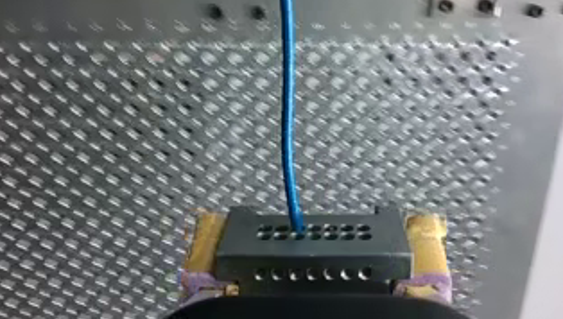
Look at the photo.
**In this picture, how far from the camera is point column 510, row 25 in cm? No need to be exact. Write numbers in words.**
Forty-one centimetres.

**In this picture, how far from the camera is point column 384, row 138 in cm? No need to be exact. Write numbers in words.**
Forty-four centimetres.

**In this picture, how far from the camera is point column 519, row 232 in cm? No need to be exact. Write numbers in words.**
Forty-eight centimetres.

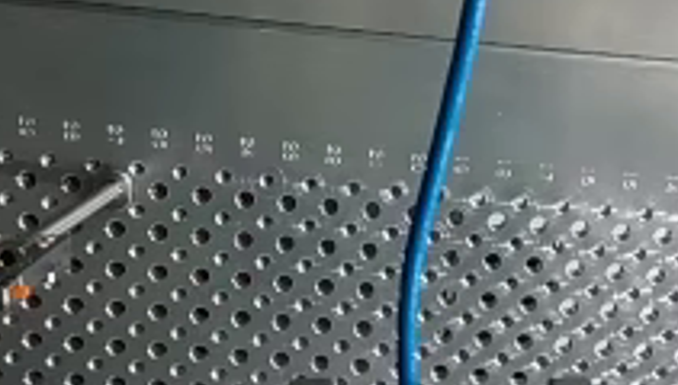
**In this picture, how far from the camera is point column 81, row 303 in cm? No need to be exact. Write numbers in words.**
Forty-eight centimetres.

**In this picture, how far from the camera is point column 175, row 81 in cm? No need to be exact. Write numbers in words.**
Forty-five centimetres.

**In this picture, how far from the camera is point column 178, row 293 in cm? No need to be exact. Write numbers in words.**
Forty-eight centimetres.

